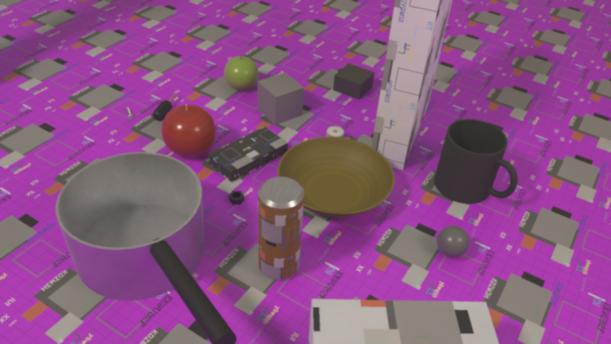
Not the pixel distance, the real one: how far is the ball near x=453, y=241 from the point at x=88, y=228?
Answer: Approximately 19.0 inches
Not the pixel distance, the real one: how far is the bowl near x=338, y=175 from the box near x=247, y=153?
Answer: Approximately 5.6 inches
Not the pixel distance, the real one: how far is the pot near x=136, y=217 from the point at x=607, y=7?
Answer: Approximately 49.9 inches
